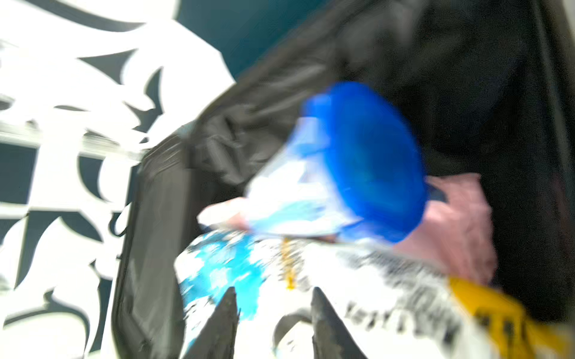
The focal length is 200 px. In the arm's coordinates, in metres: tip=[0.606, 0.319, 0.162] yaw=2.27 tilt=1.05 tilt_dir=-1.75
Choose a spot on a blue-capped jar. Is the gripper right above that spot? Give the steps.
Blue-capped jar: at (367, 162)
Spot straight below the gripper: (337, 279)
Error right in the picture ≈ 0.038 m
Error up in the picture ≈ 0.059 m
Picture right, in the arm's axes = (cos(yaw), sin(yaw)) = (cos(2.27), sin(2.27)) = (-0.644, 0.765)
Picture up, in the arm's axes = (-sin(yaw), cos(yaw)) = (-0.765, -0.644)
Move = error right · picture right + error up · picture up = 0.038 · (-0.644, 0.765) + 0.059 · (-0.765, -0.644) = (-0.070, -0.009) m
New position = tip + move = (0.606, 0.319) + (-0.070, -0.009) = (0.536, 0.310) m
Distance to move = √((-0.070)² + (-0.009)²) = 0.071 m
Lined up (within 0.02 m)? 0.071 ≥ 0.02, so no
